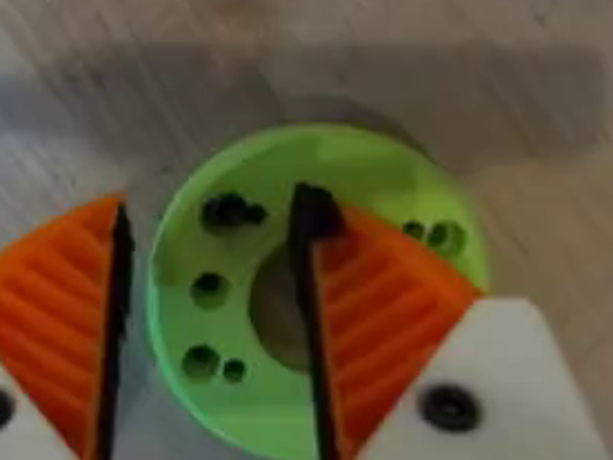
Work out how far the point at column 545, row 85 is from the point at column 398, row 210. In centimeters, please.
~5.8cm
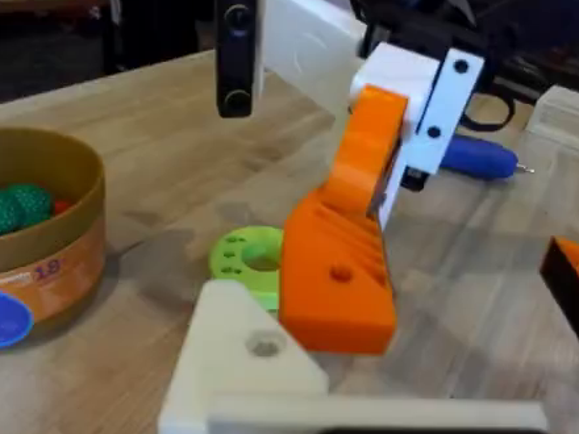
Work out how far the point at column 263, row 175 is from the point at column 309, row 376. In centimeters, please.
~46.4cm
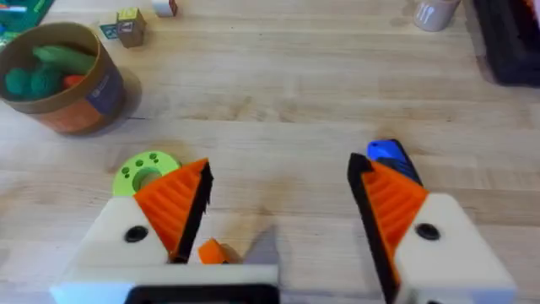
Work out how far the point at column 359, row 243 is from the point at column 463, row 156. In centimeters, please.
~19.6cm
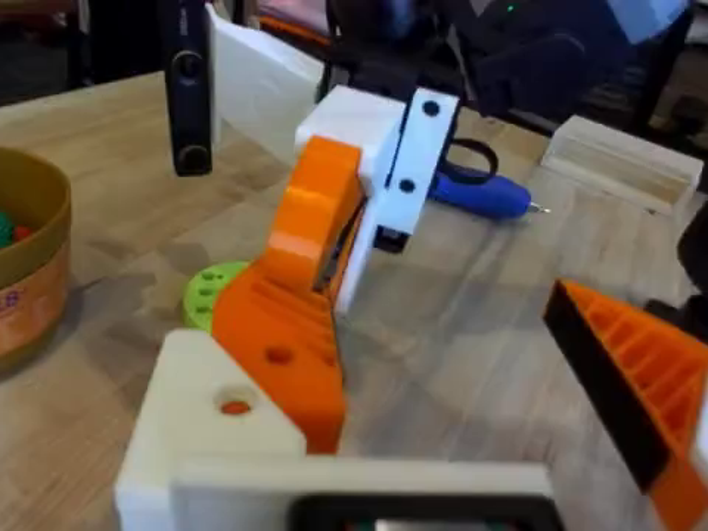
Work out how far the point at column 16, row 505 is from the point at column 531, row 434. In centimeters, please.
~32.1cm
